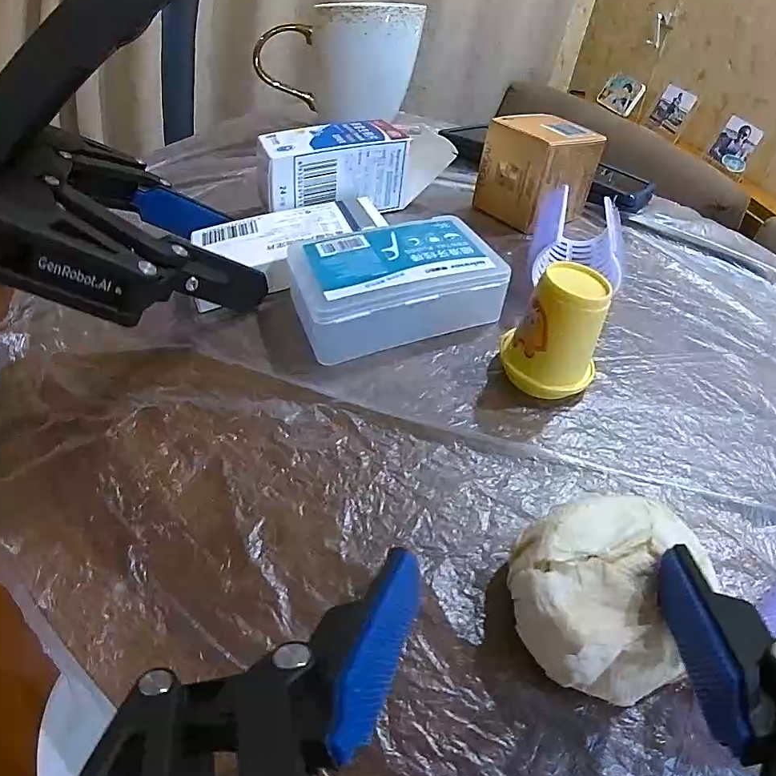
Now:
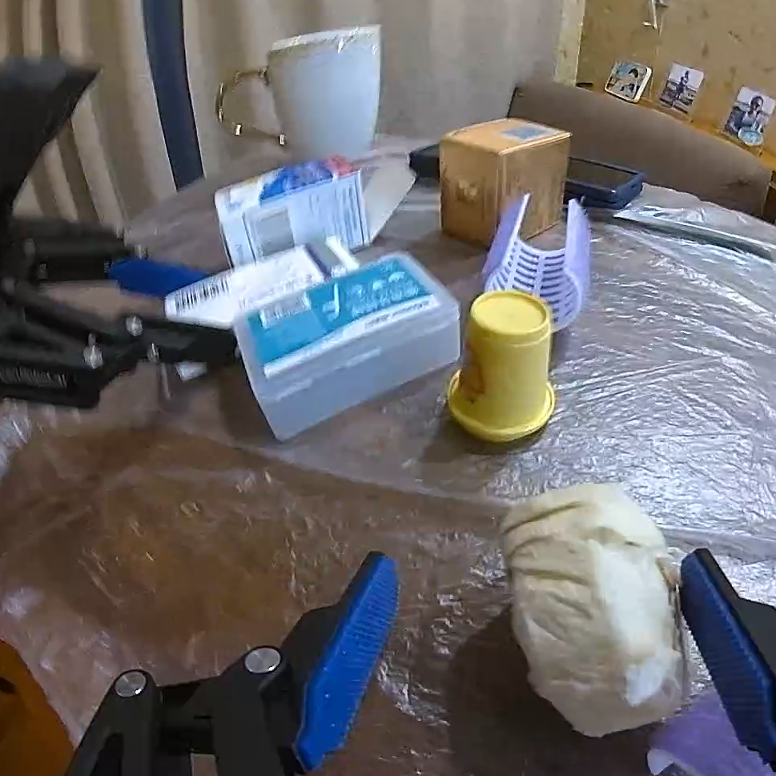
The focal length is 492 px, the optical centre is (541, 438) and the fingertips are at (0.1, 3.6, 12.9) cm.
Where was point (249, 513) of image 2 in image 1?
[295, 444]
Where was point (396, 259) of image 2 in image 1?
[449, 221]
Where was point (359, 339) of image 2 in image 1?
[420, 283]
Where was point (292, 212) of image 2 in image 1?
[340, 165]
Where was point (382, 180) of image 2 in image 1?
[424, 151]
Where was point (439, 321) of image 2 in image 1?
[491, 280]
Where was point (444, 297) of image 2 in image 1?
[497, 260]
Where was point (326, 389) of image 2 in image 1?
[382, 324]
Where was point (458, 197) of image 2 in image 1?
[497, 179]
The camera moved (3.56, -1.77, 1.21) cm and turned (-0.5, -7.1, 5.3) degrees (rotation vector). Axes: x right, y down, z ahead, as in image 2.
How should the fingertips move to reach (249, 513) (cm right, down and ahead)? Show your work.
Match in image 1: (295, 444)
Lens distortion: too large to triangulate
Depth by eye ≈ 13.7 cm
Right of the camera ≈ -9.4 cm
Down from the camera ≈ 2.4 cm
From the fingertips = (right, down, depth) - fingertips = (-9.4, 2.4, 13.7) - (0.1, 3.6, 12.9) = (-9.5, -1.2, 0.8) cm
Between the fingers? no
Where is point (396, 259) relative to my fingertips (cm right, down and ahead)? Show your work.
Match in image 1: (449, 221)
Lens distortion: large, but it mostly cancels out here
With the camera's turn undone = (449, 221) rotated by (0.5, 7.1, -5.3) degrees = (491, 226)
Shift in x = 491 - 396 = 95 px
Pixels from centre = 491 - 541 = -50 px
Depth = (focal length · move right - pixels from centre · move ahead) / shift = (492 · 3.56 - (-50) · 1.21) / 95 = (1751.52 - (-60.5)) / 95 = 1812.02 / 95 = 19.1 cm
Right of the camera ≈ -6.1 cm
Down from the camera ≈ -7.5 cm
From the fingertips = (right, down, depth) - fingertips = (-6.1, -7.5, 19.1) - (0.1, 3.6, 12.9) = (-6.2, -11.1, 6.2) cm
Between the fingers? no
